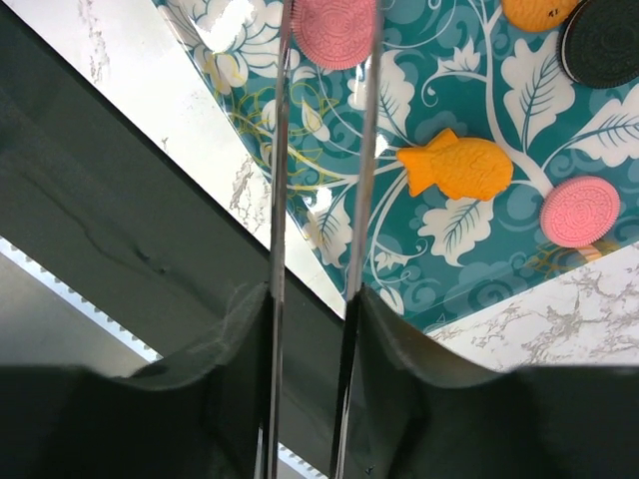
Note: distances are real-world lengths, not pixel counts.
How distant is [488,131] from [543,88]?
0.034 m

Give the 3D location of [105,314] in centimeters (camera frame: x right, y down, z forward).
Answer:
(-14.9, 5.2, 27.2)

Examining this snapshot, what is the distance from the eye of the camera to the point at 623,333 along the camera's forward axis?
0.278 m

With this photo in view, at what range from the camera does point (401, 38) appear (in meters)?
0.200

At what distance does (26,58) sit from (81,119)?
0.128 feet

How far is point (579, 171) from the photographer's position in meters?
0.227

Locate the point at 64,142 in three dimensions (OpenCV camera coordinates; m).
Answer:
(-0.148, -0.057, 0.226)

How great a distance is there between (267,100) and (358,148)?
0.058 m

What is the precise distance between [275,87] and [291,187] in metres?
0.057

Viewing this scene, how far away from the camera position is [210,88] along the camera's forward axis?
7.86 inches

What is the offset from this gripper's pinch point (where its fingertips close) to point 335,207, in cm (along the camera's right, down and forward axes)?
(1.3, -4.1, 9.0)

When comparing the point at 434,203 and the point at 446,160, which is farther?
the point at 434,203

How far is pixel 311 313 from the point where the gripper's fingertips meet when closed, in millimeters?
127

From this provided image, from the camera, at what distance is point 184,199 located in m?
0.240

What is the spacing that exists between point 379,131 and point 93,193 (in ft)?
0.578

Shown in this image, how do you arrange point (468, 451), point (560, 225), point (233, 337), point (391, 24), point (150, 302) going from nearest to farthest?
point (468, 451)
point (233, 337)
point (391, 24)
point (560, 225)
point (150, 302)

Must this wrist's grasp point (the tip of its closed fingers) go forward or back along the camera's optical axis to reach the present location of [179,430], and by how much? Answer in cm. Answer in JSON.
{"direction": "back", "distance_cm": 9.7}

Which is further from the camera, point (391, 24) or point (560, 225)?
point (560, 225)

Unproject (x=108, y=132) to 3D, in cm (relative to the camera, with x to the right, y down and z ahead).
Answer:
(-12.1, -6.3, 22.5)

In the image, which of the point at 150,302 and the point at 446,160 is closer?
the point at 446,160

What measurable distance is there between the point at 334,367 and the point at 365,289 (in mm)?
171

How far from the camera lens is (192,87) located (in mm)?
216

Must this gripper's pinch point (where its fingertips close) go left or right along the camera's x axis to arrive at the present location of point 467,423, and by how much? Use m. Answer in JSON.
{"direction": "right", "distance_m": 0.020}

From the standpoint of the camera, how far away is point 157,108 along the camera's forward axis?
221 millimetres

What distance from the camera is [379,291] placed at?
0.263 metres

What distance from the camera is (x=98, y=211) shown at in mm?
241

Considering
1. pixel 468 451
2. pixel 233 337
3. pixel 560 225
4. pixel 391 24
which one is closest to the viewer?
pixel 468 451
